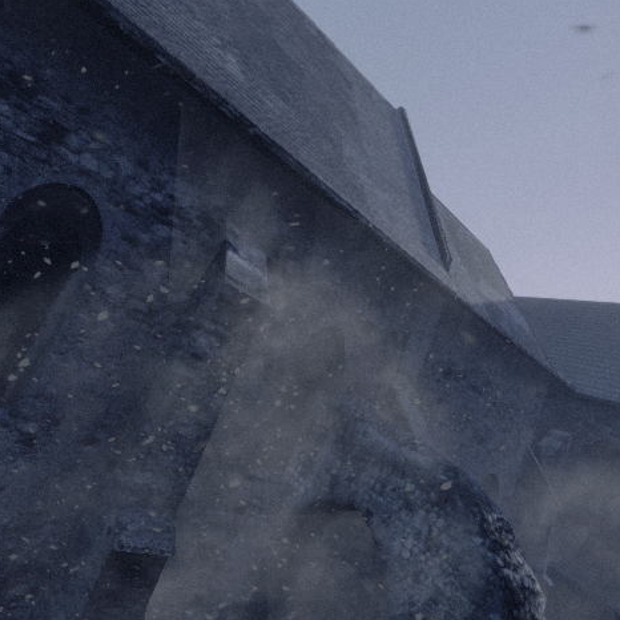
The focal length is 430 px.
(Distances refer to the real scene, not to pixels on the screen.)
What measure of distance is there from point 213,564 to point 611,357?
47.6ft

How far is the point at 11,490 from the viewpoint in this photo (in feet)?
16.7

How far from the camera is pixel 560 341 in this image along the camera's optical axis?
16251mm

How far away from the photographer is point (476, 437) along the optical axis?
10.6 metres

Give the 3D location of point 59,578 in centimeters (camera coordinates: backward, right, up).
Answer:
(-509, -280, -300)

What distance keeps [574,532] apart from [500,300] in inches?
289

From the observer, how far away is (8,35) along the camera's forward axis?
4684mm

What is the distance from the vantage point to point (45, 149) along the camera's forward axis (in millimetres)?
4957

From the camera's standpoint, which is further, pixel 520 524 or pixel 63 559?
pixel 520 524

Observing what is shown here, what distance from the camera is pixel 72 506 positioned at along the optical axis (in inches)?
214

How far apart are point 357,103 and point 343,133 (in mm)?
2447

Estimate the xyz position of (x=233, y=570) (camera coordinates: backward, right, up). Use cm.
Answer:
(-671, -114, -393)

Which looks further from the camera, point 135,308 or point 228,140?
point 228,140

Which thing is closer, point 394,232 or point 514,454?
point 394,232

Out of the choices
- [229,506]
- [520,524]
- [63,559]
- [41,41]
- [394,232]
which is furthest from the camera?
[520,524]

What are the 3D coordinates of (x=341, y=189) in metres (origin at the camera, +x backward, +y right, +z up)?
(-7.17, 0.55, 2.07)

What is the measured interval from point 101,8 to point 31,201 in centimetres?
233

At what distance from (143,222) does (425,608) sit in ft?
17.9

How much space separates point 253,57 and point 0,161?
4.56 meters

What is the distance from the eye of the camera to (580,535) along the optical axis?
41.2 feet

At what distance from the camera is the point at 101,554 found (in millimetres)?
4527

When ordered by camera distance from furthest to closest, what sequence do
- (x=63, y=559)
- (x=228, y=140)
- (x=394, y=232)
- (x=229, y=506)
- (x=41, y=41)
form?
1. (x=394, y=232)
2. (x=229, y=506)
3. (x=228, y=140)
4. (x=63, y=559)
5. (x=41, y=41)

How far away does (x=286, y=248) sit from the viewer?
6.78 m
